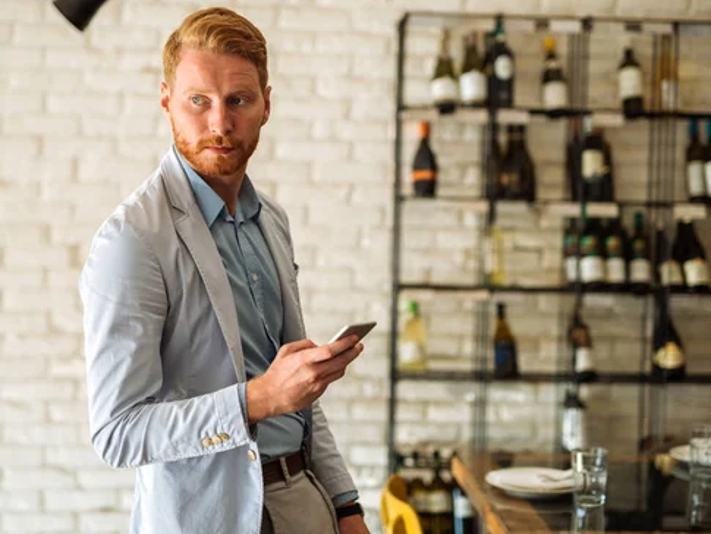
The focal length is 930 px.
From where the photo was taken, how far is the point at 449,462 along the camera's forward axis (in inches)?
126

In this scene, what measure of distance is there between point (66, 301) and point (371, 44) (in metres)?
1.39

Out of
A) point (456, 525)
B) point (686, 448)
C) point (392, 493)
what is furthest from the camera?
point (456, 525)

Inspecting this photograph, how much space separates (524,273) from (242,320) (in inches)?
82.9

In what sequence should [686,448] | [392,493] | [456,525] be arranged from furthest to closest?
[456,525]
[686,448]
[392,493]

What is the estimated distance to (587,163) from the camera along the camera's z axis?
3.23 meters

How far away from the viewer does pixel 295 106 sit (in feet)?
10.6

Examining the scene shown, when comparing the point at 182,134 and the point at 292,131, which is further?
the point at 292,131

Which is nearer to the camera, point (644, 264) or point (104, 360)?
point (104, 360)

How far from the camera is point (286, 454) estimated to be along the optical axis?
1.44 m

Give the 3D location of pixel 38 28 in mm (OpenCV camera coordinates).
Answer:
(-1086, -817, 3131)

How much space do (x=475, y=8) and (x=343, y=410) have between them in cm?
150

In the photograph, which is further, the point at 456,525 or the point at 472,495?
the point at 456,525

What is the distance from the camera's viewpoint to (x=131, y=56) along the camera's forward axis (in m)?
3.17

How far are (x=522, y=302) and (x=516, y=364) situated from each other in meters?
0.23

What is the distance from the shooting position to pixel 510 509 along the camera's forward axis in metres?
2.04

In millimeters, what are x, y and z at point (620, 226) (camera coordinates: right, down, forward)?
(964, -147, 3399)

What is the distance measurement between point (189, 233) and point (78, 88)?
203 cm

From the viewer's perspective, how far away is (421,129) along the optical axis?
321 centimetres

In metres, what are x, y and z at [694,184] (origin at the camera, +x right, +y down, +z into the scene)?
(1.19, -0.29, 3.30)

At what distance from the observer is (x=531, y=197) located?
325 centimetres

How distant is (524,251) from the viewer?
3385 millimetres

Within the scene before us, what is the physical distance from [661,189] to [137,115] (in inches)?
74.8
